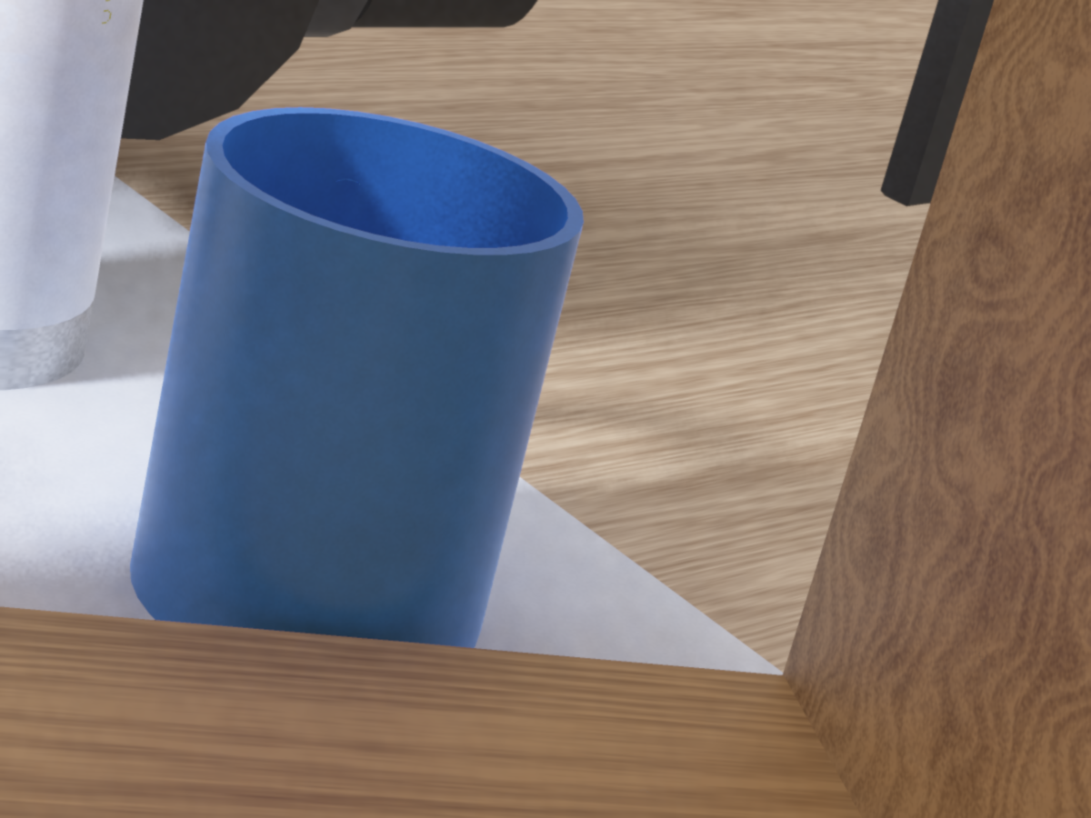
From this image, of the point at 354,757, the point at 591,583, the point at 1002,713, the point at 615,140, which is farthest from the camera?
the point at 615,140

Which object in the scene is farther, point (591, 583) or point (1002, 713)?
point (591, 583)

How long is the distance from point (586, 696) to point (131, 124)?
232 millimetres

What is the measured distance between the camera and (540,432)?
1.883ft

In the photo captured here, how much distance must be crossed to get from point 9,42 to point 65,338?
0.075 meters

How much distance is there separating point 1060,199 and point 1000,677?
0.077 meters

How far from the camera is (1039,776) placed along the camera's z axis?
1.183ft

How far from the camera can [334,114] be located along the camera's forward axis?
466mm

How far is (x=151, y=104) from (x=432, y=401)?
8.02 inches

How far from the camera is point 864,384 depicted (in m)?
0.653

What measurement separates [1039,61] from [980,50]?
0.023m

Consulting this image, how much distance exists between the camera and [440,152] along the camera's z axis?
0.472m

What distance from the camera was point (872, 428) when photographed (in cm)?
43.3

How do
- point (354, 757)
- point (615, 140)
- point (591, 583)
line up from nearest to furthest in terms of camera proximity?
point (354, 757), point (591, 583), point (615, 140)

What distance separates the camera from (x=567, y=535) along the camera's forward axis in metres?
0.526

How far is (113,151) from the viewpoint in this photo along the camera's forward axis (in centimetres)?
52.5

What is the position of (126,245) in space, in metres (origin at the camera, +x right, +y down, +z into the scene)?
(-0.110, -0.043, 0.620)

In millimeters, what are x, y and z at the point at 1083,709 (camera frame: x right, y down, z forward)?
(80, 45, 350)

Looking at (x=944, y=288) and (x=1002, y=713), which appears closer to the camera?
(x=1002, y=713)

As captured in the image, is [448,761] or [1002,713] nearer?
[1002,713]

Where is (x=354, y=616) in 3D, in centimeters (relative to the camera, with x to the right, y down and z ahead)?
(-3.6, 3.9, 43.9)

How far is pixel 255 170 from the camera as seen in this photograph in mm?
459

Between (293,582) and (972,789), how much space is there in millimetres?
131
